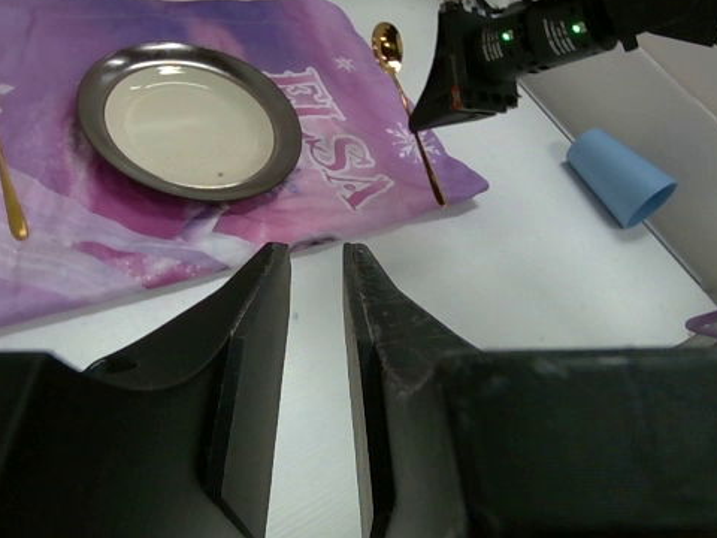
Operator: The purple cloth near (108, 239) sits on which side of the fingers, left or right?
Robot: Left, that's it.
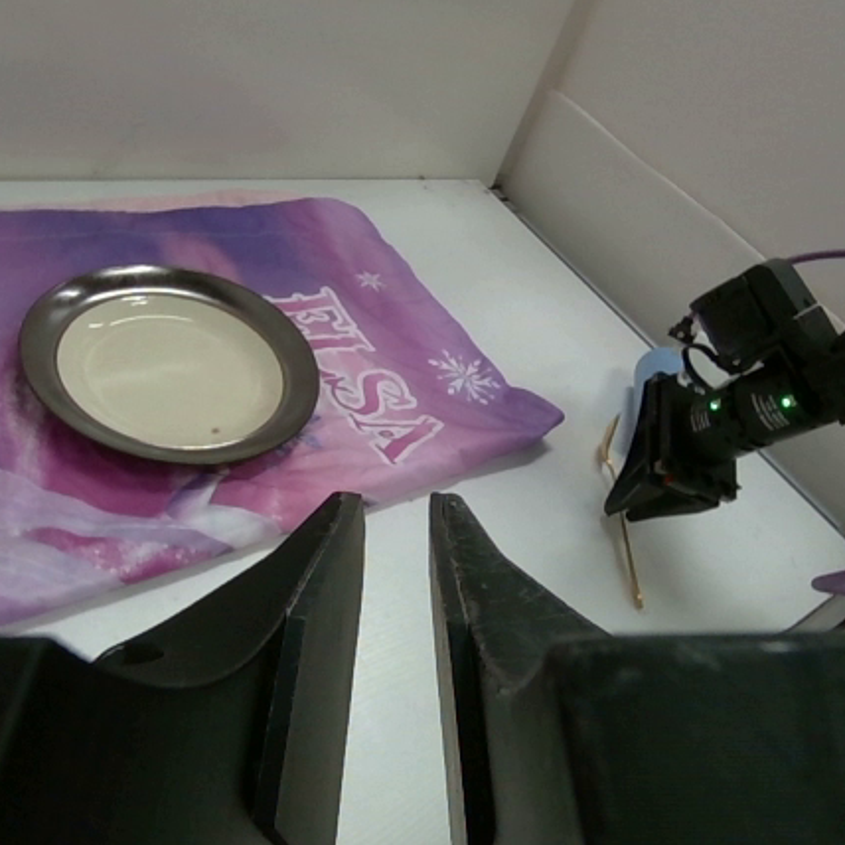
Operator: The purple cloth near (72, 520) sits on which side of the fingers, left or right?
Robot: Left, that's it.
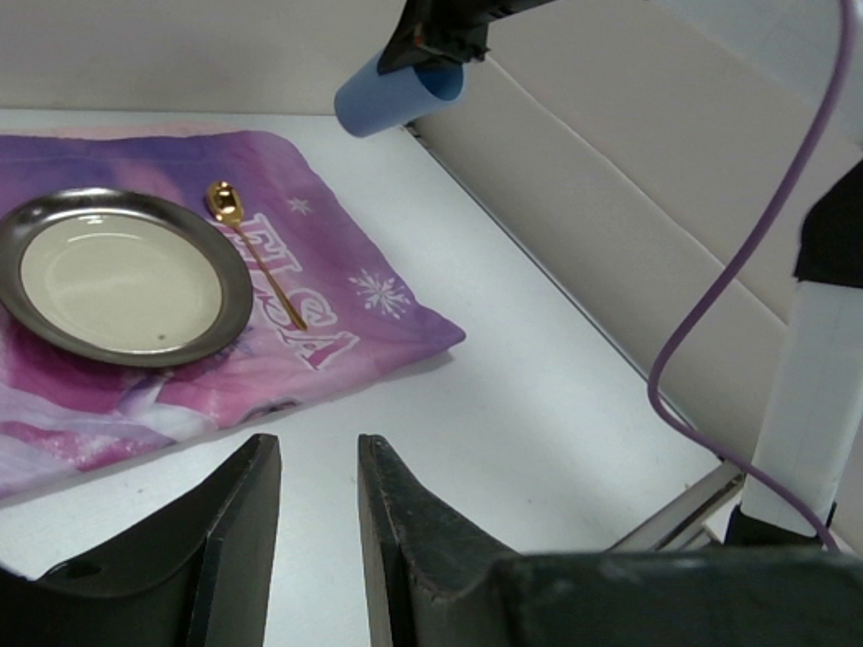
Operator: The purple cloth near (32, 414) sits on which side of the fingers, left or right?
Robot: Left, that's it.
